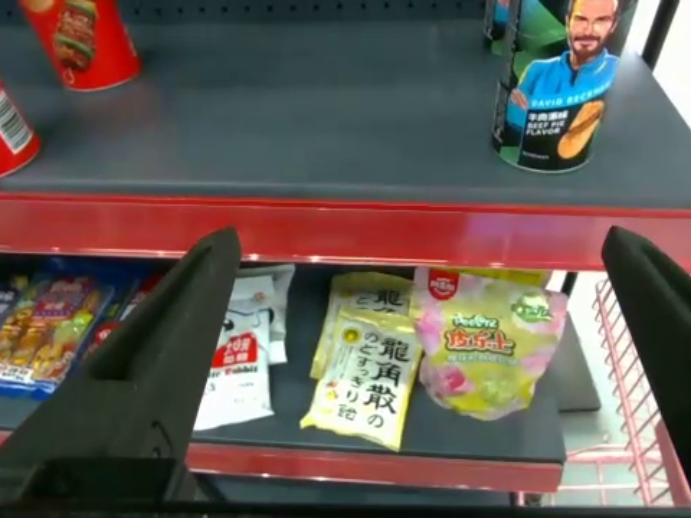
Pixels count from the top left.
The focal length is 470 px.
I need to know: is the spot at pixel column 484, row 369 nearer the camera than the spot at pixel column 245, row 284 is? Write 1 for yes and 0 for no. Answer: 1
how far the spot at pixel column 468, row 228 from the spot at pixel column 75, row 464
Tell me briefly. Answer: About 24.0 centimetres.
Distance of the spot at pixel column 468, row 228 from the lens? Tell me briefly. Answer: It's 27.6 centimetres away.
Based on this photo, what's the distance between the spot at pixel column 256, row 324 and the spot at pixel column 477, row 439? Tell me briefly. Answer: About 33.3 centimetres, straight-line.
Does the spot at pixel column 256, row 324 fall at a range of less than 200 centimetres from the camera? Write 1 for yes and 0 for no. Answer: 1
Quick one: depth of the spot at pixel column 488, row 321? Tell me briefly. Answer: The depth is 51.8 centimetres.
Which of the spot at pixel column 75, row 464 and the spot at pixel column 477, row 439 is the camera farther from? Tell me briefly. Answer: the spot at pixel column 477, row 439
